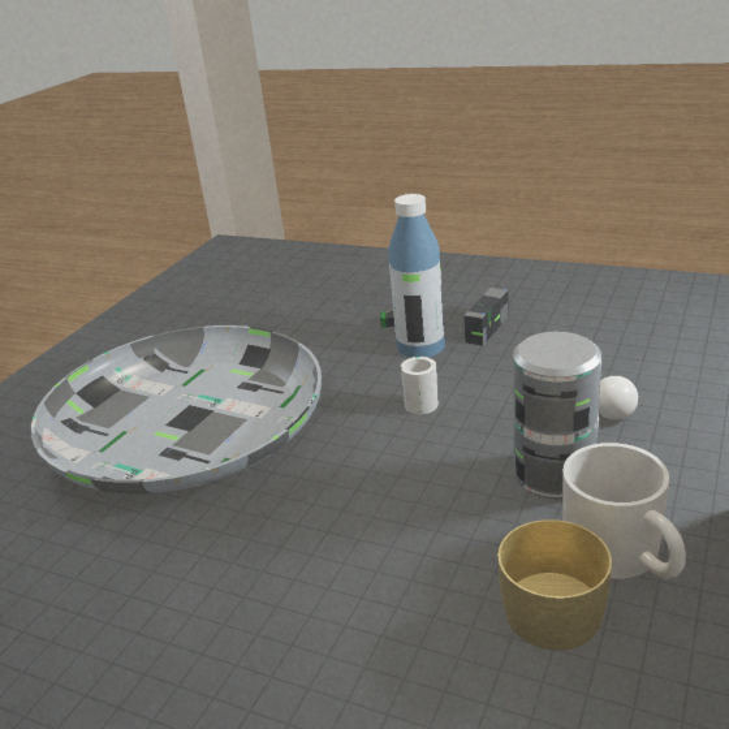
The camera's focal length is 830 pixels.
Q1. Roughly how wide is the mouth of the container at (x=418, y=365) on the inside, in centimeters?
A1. 2.4

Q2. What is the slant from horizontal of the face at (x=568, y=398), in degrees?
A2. 90

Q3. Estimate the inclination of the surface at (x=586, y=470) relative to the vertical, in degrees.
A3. 1

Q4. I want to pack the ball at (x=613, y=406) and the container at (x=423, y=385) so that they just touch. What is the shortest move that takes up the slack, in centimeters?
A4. 14.3

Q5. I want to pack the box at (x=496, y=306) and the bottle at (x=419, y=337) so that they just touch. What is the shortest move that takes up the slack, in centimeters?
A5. 2.2

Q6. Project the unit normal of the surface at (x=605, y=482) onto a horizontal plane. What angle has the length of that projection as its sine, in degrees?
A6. 88

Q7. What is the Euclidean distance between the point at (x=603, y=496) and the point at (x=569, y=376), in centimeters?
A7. 10.1

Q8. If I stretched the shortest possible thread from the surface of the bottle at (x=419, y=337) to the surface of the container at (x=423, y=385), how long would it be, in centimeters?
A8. 7.5

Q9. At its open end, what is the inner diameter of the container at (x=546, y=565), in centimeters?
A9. 7.0

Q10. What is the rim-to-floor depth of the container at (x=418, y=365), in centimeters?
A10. 4.2

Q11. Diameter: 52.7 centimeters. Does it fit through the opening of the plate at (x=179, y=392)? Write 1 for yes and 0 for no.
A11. 0

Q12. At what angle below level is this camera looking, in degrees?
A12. 30

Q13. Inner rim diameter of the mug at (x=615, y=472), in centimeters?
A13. 6.5

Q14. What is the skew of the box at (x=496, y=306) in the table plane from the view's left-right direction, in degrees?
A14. 60

